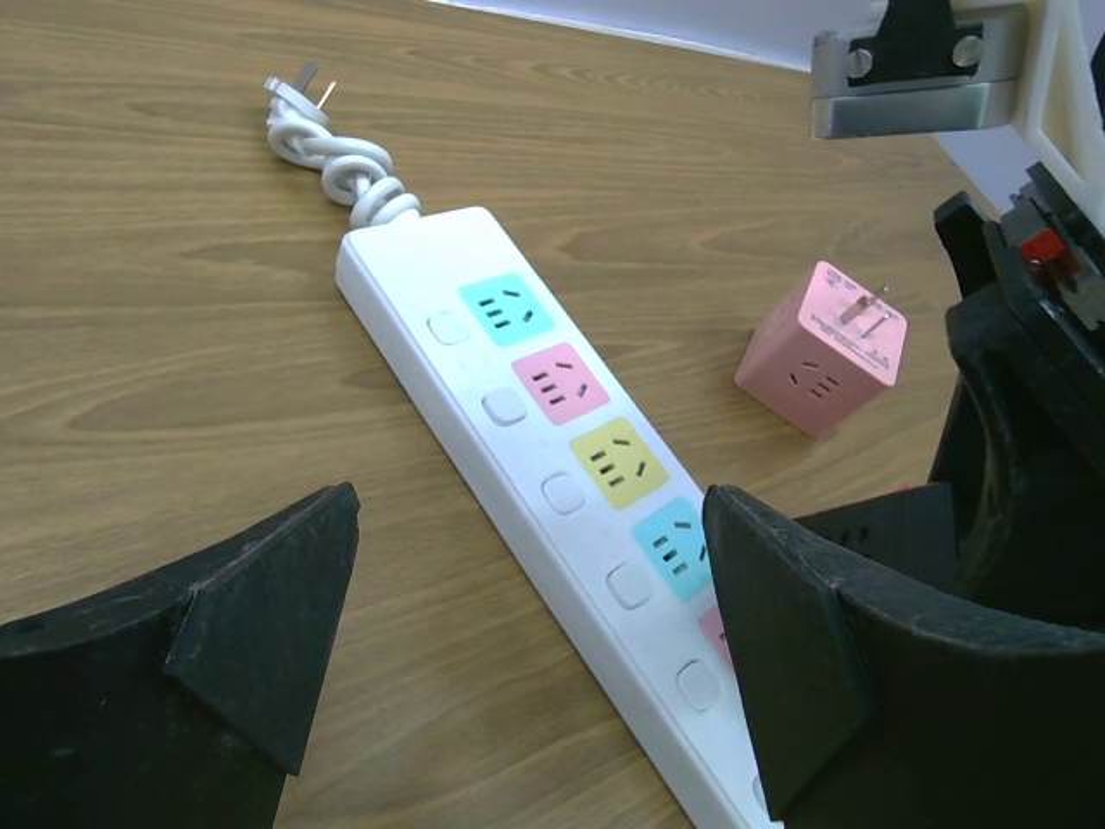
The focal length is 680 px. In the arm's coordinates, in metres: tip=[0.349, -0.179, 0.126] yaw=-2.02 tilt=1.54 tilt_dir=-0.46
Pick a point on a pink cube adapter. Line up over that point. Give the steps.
Pink cube adapter: at (822, 354)
Going straight down, the gripper lands at: (421, 657)
Offset right in the image ≈ 0.170 m
Offset up in the image ≈ 0.153 m
Image right, in the arm's axes = (cos(yaw), sin(yaw)) = (cos(-2.02), sin(-2.02)) = (-0.434, -0.901)
Image up, in the arm's axes = (-sin(yaw), cos(yaw)) = (0.901, -0.434)
Move = offset right × image right + offset up × image up = 0.170 × (-0.434, -0.901) + 0.153 × (0.901, -0.434) = (0.064, -0.220) m
New position = tip + move = (0.349, -0.179) + (0.064, -0.220) = (0.413, -0.399) m
Length of the move = √(0.064² + (-0.220)²) = 0.229 m
Lined up before the move (within 0.02 m)? 0.229 ≥ 0.02, so no
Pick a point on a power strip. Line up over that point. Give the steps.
Power strip: at (593, 501)
Going straight down, the gripper lands at: (421, 657)
Offset right in the image ≈ 0.053 m
Offset up in the image ≈ 0.056 m
Image right, in the arm's axes = (cos(yaw), sin(yaw)) = (cos(-2.02), sin(-2.02)) = (-0.434, -0.901)
Image up, in the arm's axes = (-sin(yaw), cos(yaw)) = (0.901, -0.434)
Move = offset right × image right + offset up × image up = 0.053 × (-0.434, -0.901) + 0.056 × (0.901, -0.434) = (0.027, -0.072) m
New position = tip + move = (0.349, -0.179) + (0.027, -0.072) = (0.376, -0.251) m
Length of the move = √(0.027² + (-0.072)²) = 0.077 m
Lined up before the move (within 0.02 m)? 0.077 ≥ 0.02, so no
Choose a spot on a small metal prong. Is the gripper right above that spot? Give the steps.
Small metal prong: at (308, 69)
Going straight down, the gripper lands at: (421, 657)
Offset right in the image ≈ -0.107 m
Offset up in the image ≈ 0.305 m
Image right, in the arm's axes = (cos(yaw), sin(yaw)) = (cos(-2.02), sin(-2.02)) = (-0.434, -0.901)
Image up, in the arm's axes = (-sin(yaw), cos(yaw)) = (0.901, -0.434)
Move = offset right × image right + offset up × image up = -0.107 × (-0.434, -0.901) + 0.305 × (0.901, -0.434) = (0.321, -0.036) m
New position = tip + move = (0.349, -0.179) + (0.321, -0.036) = (0.670, -0.215) m
Length of the move = √(0.321² + (-0.036)²) = 0.323 m
Lined up (within 0.02 m)? 0.323 ≥ 0.02, so no
